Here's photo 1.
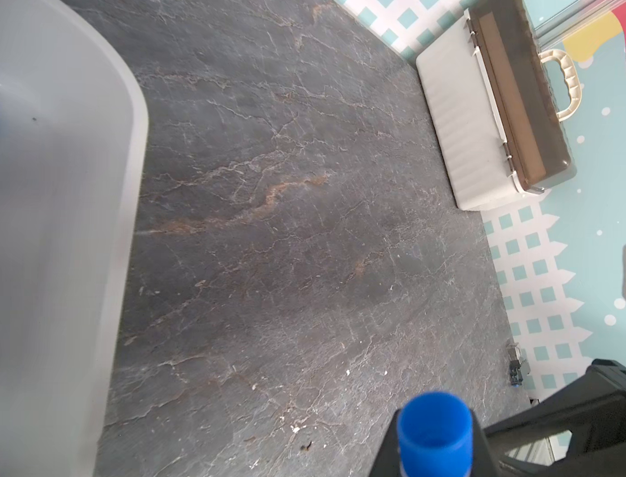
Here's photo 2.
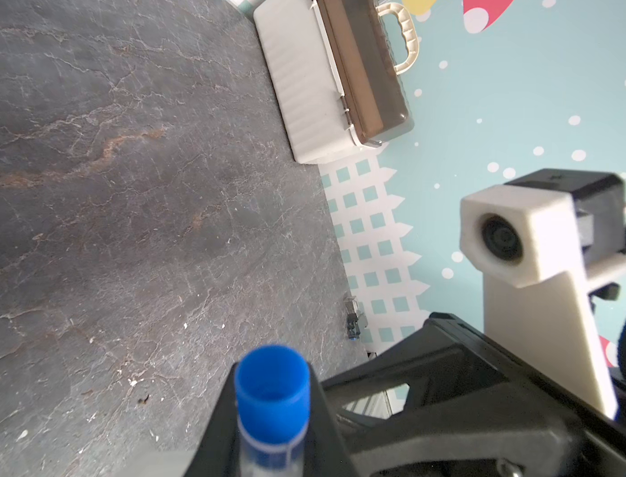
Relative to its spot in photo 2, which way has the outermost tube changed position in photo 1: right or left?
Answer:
right
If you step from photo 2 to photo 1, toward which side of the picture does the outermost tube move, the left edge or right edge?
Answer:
right edge
